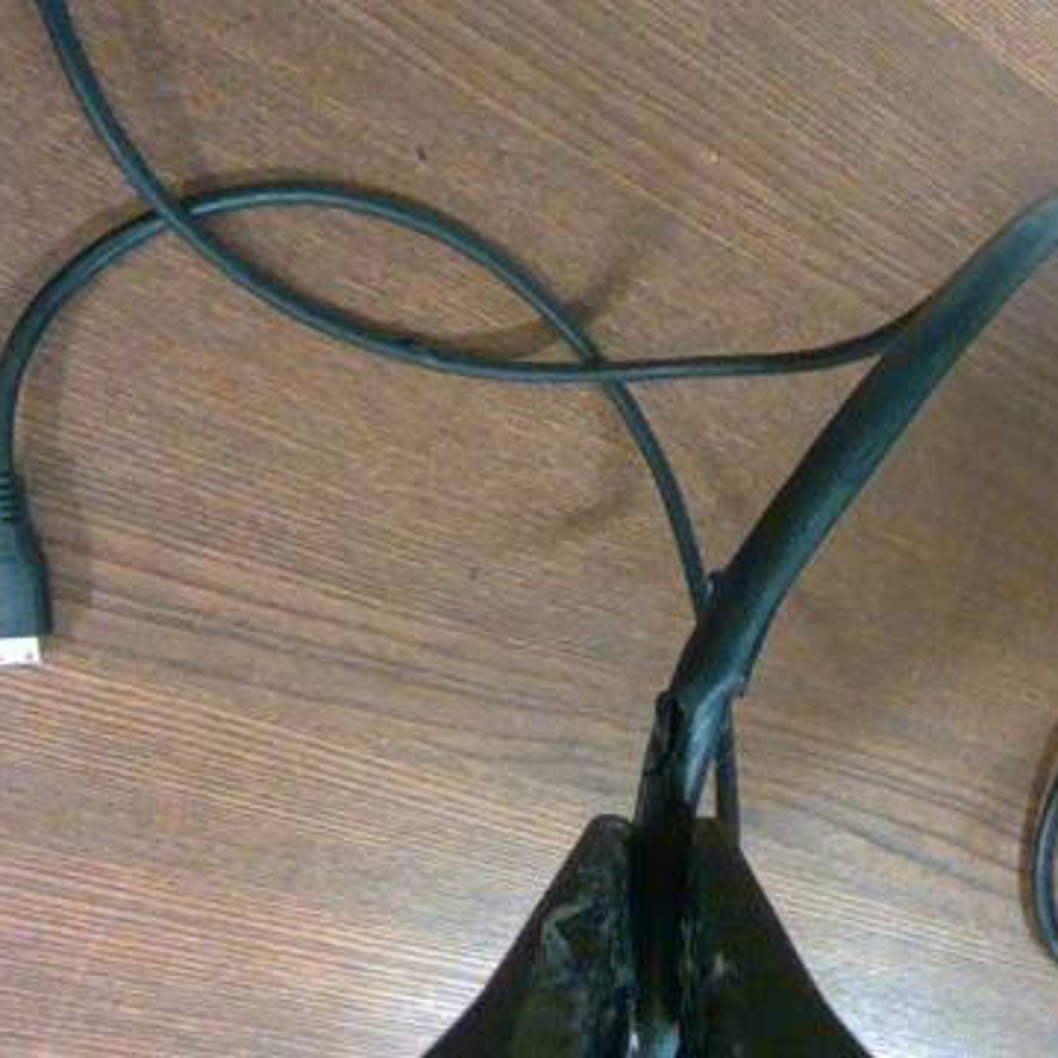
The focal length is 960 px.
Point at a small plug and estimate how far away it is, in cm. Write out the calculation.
Pixel: (10, 589)
Edges: (1, 473), (15, 664)
Apparent size = √((15 − 1)² + (664 − 473)²) = 192 px
True size ≈ 4.6 cm
Depth = focal length × true size ÷ apparent size = 960 × 4.6 ÷ 192 = 23.0 cm
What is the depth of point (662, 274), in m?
0.286
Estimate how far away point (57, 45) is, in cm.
22.3
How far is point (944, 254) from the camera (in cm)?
32.3
